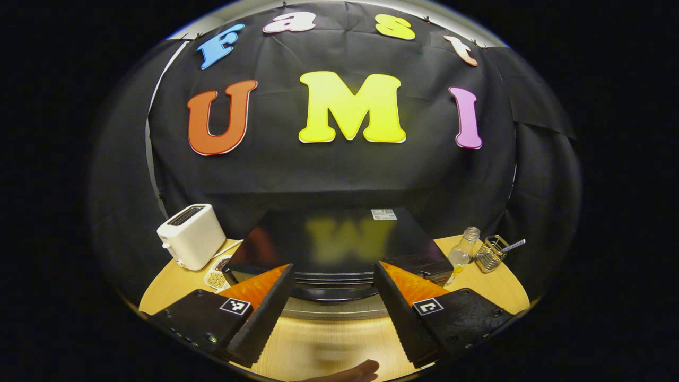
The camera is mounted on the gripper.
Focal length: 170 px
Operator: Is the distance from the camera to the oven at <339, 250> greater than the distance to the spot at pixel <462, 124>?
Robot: no
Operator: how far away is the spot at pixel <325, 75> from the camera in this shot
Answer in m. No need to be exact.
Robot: Close to 0.41 meters.
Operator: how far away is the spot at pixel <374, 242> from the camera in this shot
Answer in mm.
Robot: That's 233 millimeters.
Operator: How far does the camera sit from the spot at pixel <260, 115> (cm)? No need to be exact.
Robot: I'd estimate 44 centimeters.
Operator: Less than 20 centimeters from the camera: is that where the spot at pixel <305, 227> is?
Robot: no
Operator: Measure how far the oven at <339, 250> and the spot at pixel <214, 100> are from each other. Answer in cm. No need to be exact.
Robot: Straight line: 67 centimeters.
